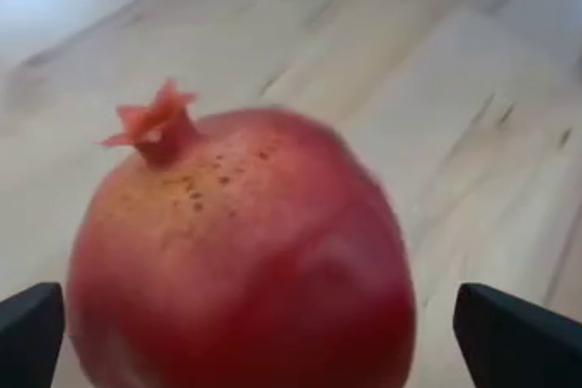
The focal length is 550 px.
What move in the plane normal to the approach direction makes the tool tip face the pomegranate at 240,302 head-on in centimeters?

0.6 cm left, 0.9 cm up

